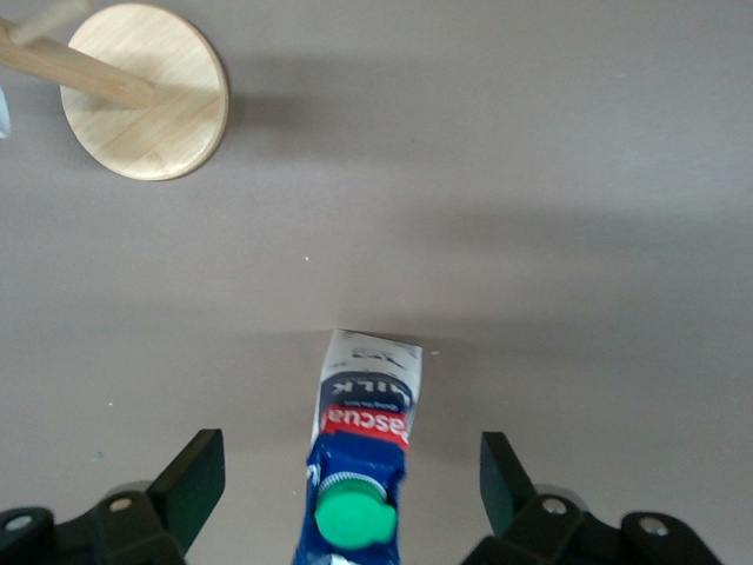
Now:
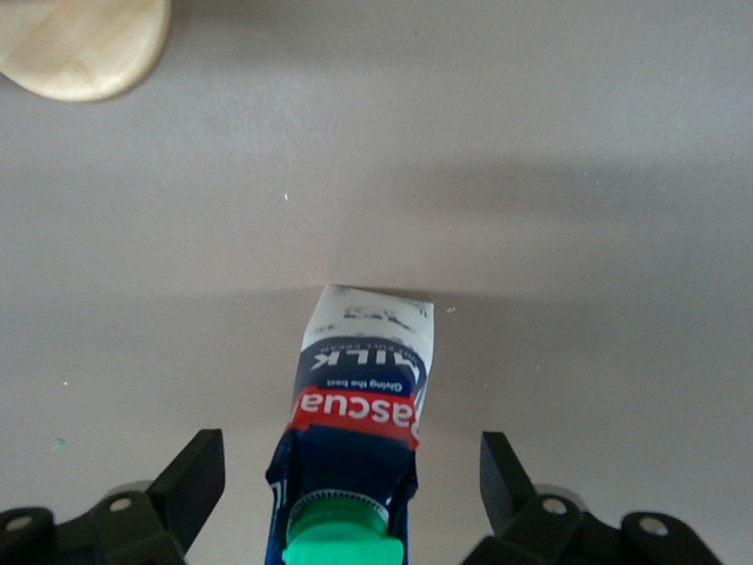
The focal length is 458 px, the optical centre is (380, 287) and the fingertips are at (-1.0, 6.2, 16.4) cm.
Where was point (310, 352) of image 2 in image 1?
[329, 382]
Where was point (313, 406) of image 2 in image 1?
[336, 418]
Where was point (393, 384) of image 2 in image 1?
[390, 405]
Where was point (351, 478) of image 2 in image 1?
[361, 466]
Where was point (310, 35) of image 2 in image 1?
[331, 140]
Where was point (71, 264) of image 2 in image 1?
[126, 304]
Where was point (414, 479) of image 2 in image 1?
[404, 471]
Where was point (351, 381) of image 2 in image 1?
[361, 402]
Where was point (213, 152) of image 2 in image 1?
[251, 222]
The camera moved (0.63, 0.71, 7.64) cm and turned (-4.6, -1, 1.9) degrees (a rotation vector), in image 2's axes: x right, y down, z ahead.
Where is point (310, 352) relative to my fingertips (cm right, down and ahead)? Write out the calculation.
Same point in image 1: (329, 382)
Lens distortion: small
Corrected for the turn = (329, 382) rotated by (4.6, 1, -1.9) degrees = (340, 346)
Parallax in x = 340 - 310 = 30 px
Pixels from centre = 340 - 380 = -40 px
Depth = (focal length * move right - pixels from centre * move ahead) / parallax = (458 * 0.63 - (-40) * 7.64) / 30 = (288.54 - (-305.6)) / 30 = 594.14 / 30 = 19.8 cm
Right of the camera = (x - centre x) * depth / focal length = (310 - 380) * 19.8 / 458 = -3.0 cm
Down from the camera = (y - centre y) * depth / focal length = (352 - 287) * 19.8 / 458 = 2.8 cm
From the fingertips = (right, down, depth) - fingertips = (-3.0, 2.8, 19.8) - (-1.0, 6.2, 16.4) = (-2.0, -3.4, 3.4) cm
Is that point where the fingertips would close? no
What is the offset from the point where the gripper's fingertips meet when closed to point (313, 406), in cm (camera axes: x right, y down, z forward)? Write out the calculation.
Same point in image 1: (336, 418)
Lens distortion: small
Corrected for the turn = (336, 418) rotated by (4.6, 1, -1.9) degrees = (349, 380)
Parallax in x = 349 - 313 = 36 px
Pixels from centre = 349 - 380 = -31 px
Depth = (focal length * move right - pixels from centre * move ahead) / parallax = (458 * 0.63 - (-31) * 7.64) / 36 = (288.54 - (-236.84)) / 36 = 525.38 / 36 = 14.6 cm
Right of the camera = (x - centre x) * depth / focal length = (313 - 380) * 14.6 / 458 = -2.1 cm
Down from the camera = (y - centre y) * depth / focal length = (406 - 287) * 14.6 / 458 = 3.8 cm
From the fingertips = (right, down, depth) - fingertips = (-2.1, 3.8, 14.6) - (-1.0, 6.2, 16.4) = (-1.1, -2.4, -1.8) cm
Is that point where the fingertips would close? no
